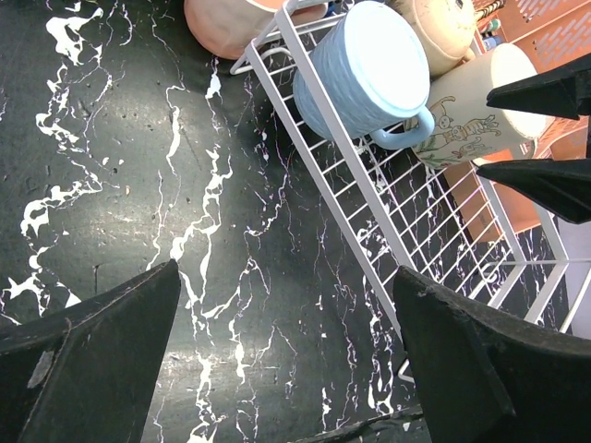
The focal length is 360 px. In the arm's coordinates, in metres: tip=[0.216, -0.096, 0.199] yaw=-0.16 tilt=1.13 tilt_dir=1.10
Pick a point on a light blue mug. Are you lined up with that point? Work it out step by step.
Light blue mug: pixel (370, 60)
Spot straight below the gripper: (165, 277)
Error right in the picture ≈ 0.113 m
Error up in the picture ≈ 0.168 m
Picture right, in the arm's axes = (cos(yaw), sin(yaw)) = (cos(-0.16), sin(-0.16)) = (0.987, -0.159)
Picture up, in the arm's axes = (-sin(yaw), cos(yaw)) = (0.159, 0.987)
Move = error right × picture right + error up × picture up = 0.113 × (0.987, -0.159) + 0.168 × (0.159, 0.987) = (0.138, 0.148) m
Target = tip + move = (0.216, -0.096) + (0.138, 0.148) = (0.354, 0.052) m
Length of the move = √(0.138² + 0.148²) = 0.202 m
Lined up (within 0.02 m)? 0.202 ≥ 0.02, so no
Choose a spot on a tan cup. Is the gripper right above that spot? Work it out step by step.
Tan cup: pixel (224, 25)
Spot straight below the gripper: (165, 277)
Error right in the picture ≈ 0.022 m
Error up in the picture ≈ 0.214 m
Picture right, in the arm's axes = (cos(yaw), sin(yaw)) = (cos(-0.16), sin(-0.16)) = (0.987, -0.159)
Picture up, in the arm's axes = (-sin(yaw), cos(yaw)) = (0.159, 0.987)
Move = error right × picture right + error up × picture up = 0.022 × (0.987, -0.159) + 0.214 × (0.159, 0.987) = (0.056, 0.208) m
Target = tip + move = (0.216, -0.096) + (0.056, 0.208) = (0.272, 0.112) m
Length of the move = √(0.056² + 0.208²) = 0.215 m
Lined up (within 0.02 m)? 0.215 ≥ 0.02, so no
